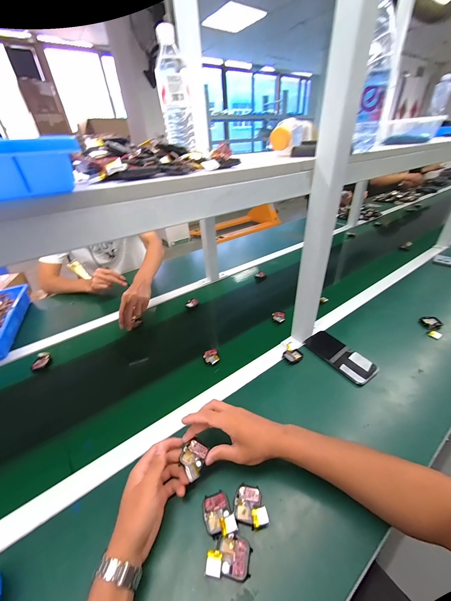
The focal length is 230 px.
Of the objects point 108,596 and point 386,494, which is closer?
point 108,596

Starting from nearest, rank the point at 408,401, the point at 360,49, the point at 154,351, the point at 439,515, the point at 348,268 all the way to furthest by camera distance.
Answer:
the point at 439,515 < the point at 360,49 < the point at 408,401 < the point at 154,351 < the point at 348,268

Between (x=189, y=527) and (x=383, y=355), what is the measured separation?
1.720 feet

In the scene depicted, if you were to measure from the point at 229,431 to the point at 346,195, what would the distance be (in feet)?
5.142

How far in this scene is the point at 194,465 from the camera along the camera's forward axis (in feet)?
1.130

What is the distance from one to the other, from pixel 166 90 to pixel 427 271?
40.31 inches

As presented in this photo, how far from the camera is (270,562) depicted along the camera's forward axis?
297 mm

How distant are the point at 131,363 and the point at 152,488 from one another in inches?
30.78

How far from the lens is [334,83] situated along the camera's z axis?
0.333 meters

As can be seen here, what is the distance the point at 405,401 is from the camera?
1.491ft

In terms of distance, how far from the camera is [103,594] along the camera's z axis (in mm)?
244

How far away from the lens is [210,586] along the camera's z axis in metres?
0.283

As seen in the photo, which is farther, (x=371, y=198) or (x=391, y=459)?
(x=371, y=198)

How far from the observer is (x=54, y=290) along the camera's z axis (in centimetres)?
88.5

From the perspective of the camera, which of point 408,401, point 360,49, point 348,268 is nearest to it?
point 360,49

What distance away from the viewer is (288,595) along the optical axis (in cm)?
27.6

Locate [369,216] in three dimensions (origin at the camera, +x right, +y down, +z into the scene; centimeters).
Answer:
(80.0, -46.6, 128.6)

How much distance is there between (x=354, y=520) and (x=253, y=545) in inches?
5.54

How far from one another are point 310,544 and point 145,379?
2.845 feet

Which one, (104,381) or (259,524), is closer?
(259,524)

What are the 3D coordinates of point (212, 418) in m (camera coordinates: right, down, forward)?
(-0.020, 0.179, 0.351)

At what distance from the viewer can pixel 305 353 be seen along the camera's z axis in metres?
0.562

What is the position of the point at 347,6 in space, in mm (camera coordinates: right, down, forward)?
(156, -375, 296)
